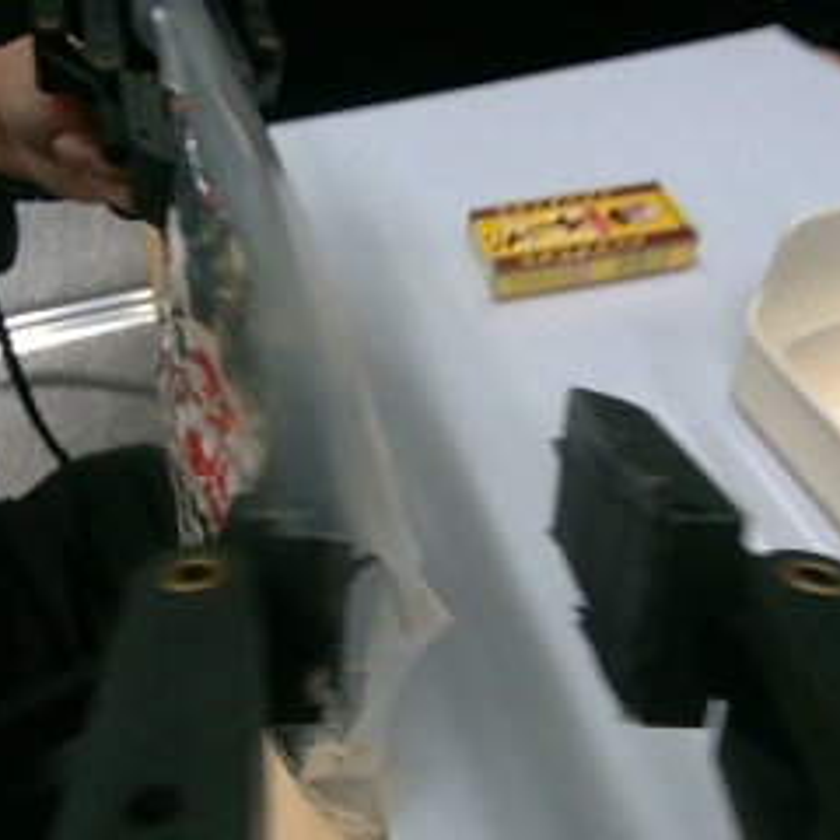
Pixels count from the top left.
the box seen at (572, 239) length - 5 inches
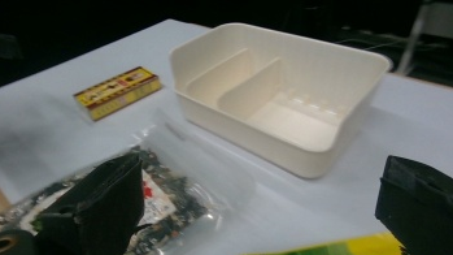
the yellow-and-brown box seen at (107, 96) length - 5 inches
